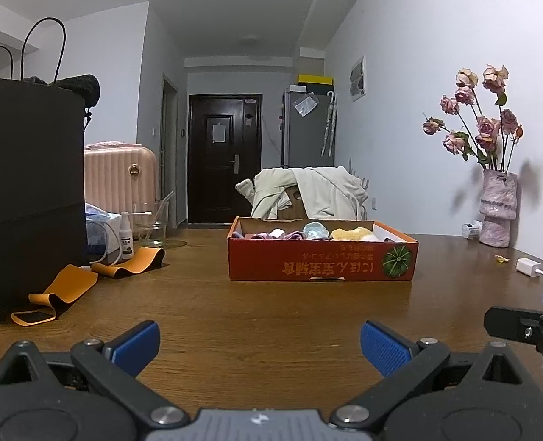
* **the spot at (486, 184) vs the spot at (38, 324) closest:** the spot at (38, 324)
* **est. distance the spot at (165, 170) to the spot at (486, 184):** 384.7 centimetres
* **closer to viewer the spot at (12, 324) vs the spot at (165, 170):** the spot at (12, 324)
